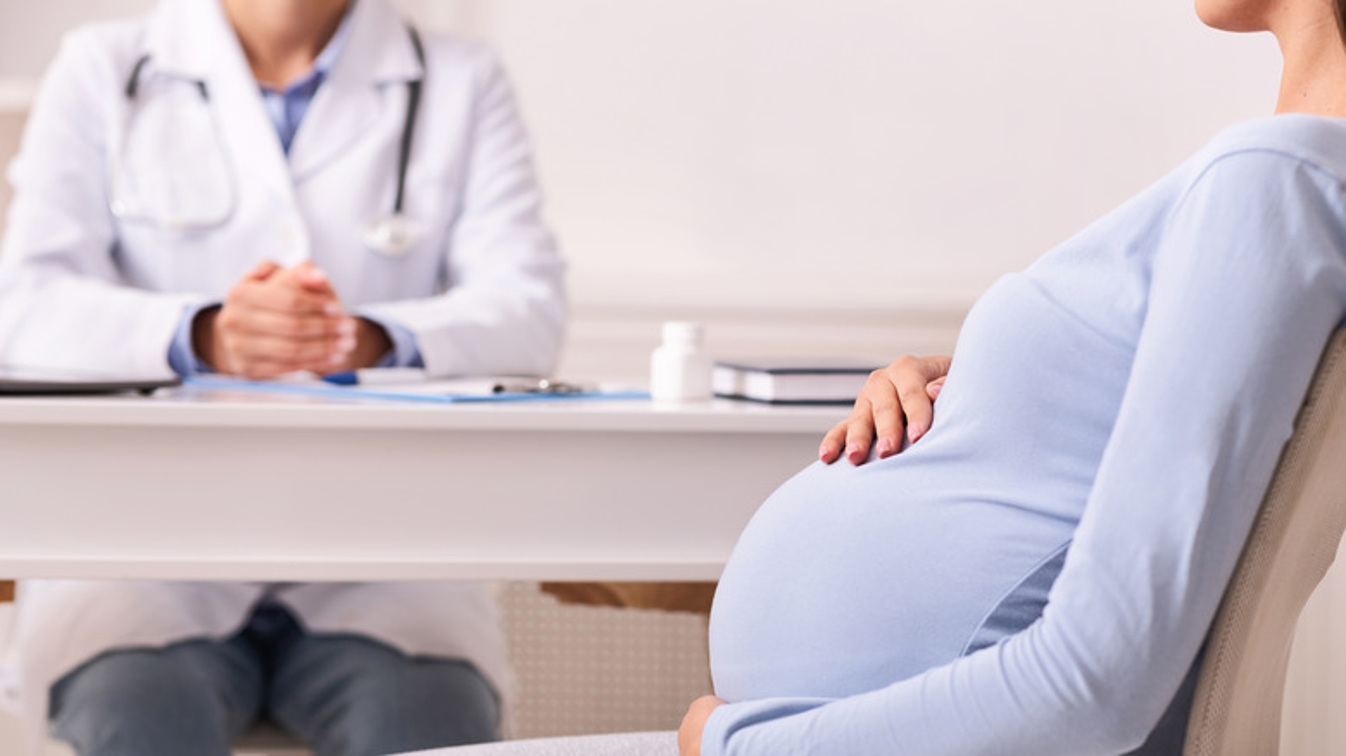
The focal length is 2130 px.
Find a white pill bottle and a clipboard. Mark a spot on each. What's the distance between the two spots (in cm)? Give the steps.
White pill bottle: at (680, 365), depth ≈ 171.5 cm
Clipboard: at (401, 392), depth ≈ 170.8 cm
Gap across the image ≈ 22.5 cm
Depth gap = 171.5 − 170.8 = 0.7 cm
Total distance = √(gap across the image² + depth gap²) = √(22.5² + 0.7²) = 22.5 cm
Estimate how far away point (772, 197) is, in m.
2.815
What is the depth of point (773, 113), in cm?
281.2
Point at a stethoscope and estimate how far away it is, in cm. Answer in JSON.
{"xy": [375, 235], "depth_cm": 215.8}
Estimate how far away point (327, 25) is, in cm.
223.0
